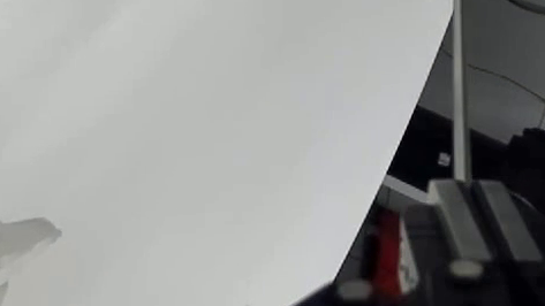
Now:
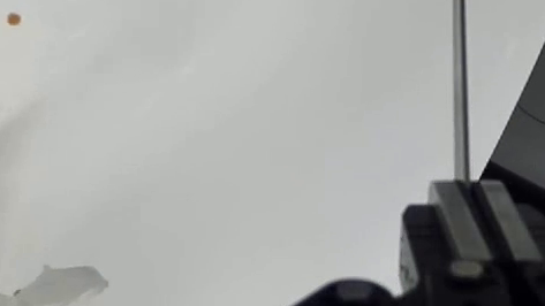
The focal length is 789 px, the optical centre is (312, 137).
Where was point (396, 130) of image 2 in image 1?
[326, 76]
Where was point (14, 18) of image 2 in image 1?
out of view
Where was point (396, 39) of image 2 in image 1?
out of view
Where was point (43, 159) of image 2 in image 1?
out of view
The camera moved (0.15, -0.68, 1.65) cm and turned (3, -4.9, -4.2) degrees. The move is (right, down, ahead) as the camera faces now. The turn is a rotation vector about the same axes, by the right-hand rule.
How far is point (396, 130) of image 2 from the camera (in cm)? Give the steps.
Same point in image 1: (326, 76)
Lens distortion: small
Corrected for the turn = (326, 76) rotated by (-3, 4.9, 4.2) degrees = (397, 121)
Disparity in y = 121 - 130 = -9 px, too small to triangulate
Depth ≈ 59.2 cm
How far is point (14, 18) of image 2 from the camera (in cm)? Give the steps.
Same point in image 1: out of view, so can't triangulate
Depth ≈ 25.3 cm
